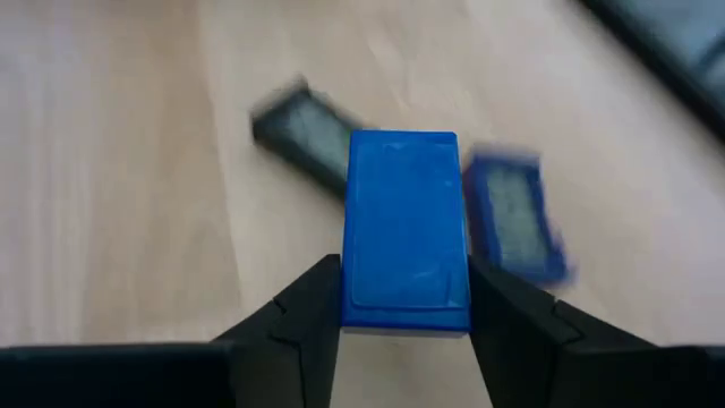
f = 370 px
**Question:** Tell me how wide the blue display block at pixel x=403, y=251 is.
Options: 2.2cm | 3.4cm
**Answer:** 3.4cm

**Question:** What is the depth value of the blue display block at pixel x=403, y=251?
Options: 2.0cm | 3.4cm | 10.0cm | 5.9cm
**Answer:** 10.0cm

